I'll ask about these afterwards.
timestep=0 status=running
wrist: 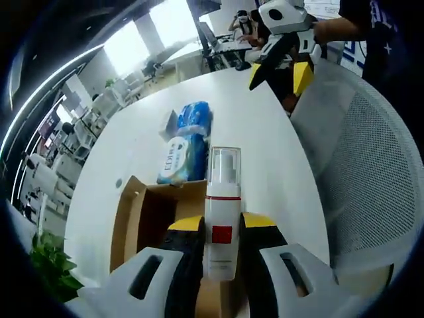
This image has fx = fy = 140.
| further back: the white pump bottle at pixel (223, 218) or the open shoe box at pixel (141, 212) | open shoe box |
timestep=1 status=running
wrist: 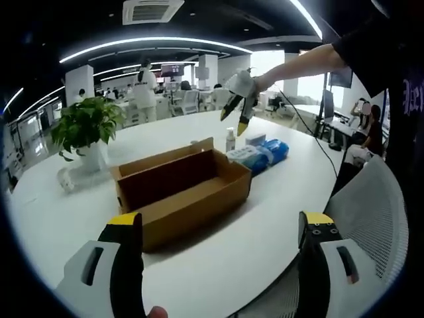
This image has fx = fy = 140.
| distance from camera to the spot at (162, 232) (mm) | 206 |
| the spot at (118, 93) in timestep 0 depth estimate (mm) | 2314 |
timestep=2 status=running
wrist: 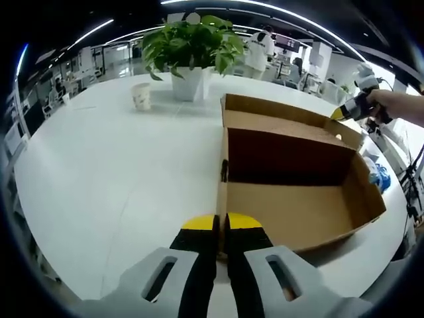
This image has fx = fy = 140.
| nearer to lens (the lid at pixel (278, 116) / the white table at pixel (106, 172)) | white table |
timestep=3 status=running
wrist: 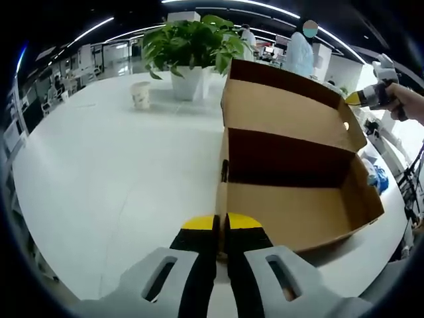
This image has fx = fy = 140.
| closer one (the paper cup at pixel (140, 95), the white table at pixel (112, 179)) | white table |
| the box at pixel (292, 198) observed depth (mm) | 205 |
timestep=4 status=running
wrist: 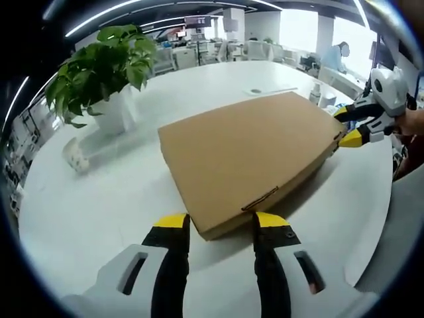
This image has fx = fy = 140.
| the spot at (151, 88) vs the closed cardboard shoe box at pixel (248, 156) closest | closed cardboard shoe box at pixel (248, 156) |
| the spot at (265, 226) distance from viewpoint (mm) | 82 |
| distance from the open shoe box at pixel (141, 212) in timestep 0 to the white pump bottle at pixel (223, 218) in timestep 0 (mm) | 202 |
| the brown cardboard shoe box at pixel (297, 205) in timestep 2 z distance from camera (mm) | 193 |
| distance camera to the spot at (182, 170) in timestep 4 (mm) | 136 |
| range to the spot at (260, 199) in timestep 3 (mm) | 204 |
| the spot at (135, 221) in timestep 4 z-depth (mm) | 181 |
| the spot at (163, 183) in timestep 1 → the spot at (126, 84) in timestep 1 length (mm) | 6927 |
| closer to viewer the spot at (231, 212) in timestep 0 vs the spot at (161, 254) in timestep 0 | spot at (161, 254) in timestep 0 |
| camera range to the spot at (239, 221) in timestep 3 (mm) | 91 |
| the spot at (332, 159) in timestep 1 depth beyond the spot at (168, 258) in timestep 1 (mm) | 328 |
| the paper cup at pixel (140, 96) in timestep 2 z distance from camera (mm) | 361 |
